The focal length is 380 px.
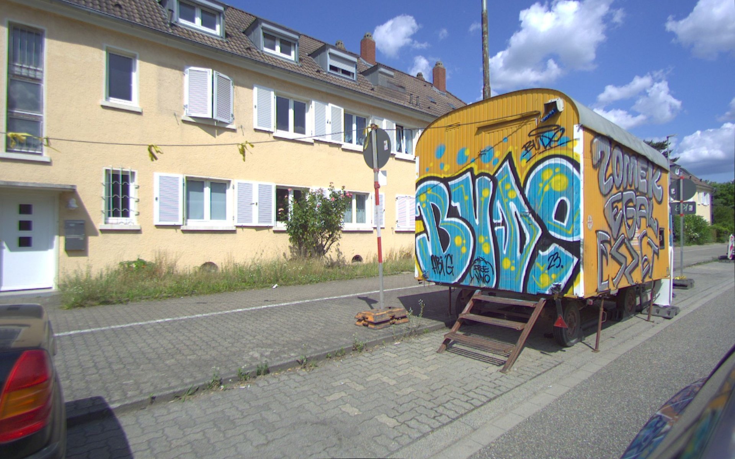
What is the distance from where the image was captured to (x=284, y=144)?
1228 centimetres

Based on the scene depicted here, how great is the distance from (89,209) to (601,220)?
10343 millimetres

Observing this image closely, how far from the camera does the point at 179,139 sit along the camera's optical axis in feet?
33.9

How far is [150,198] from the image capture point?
32.3 feet

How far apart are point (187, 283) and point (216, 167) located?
400 cm

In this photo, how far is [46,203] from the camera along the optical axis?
28.4 ft

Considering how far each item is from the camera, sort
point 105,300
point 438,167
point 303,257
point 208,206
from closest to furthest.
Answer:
point 438,167 < point 105,300 < point 208,206 < point 303,257

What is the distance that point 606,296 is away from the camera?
6.79 m

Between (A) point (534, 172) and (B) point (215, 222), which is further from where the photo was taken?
(B) point (215, 222)

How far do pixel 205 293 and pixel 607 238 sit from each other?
7.25 m

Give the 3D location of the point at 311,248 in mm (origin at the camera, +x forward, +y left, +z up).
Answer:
(11365, 1531, -658)

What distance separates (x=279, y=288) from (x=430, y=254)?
14.0ft

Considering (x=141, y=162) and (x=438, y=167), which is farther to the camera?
(x=141, y=162)

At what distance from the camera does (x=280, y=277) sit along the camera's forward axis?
9.48 meters

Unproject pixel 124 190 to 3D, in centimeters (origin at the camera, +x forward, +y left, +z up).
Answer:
(962, 602, 84)

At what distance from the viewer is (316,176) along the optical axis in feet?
42.9

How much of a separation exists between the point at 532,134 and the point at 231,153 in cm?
897

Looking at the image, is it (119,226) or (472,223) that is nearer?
(472,223)

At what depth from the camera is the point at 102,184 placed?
30.2 ft

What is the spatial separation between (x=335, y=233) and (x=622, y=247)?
31.9 feet

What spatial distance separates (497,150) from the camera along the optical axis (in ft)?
16.2

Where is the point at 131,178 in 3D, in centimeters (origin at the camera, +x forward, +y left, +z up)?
(970, 589, 115)

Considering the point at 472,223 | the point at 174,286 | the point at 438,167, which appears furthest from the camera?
the point at 174,286
